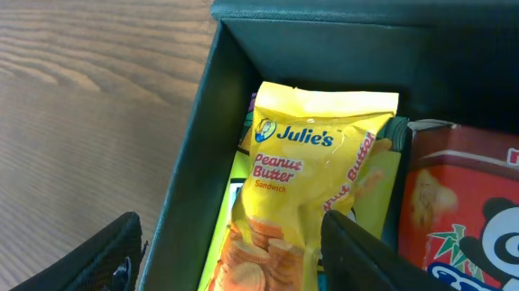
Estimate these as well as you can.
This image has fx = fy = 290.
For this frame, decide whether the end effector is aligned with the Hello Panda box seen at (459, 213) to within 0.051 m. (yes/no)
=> No
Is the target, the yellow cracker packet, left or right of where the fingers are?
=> right
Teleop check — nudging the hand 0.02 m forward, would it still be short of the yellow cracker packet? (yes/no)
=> Yes
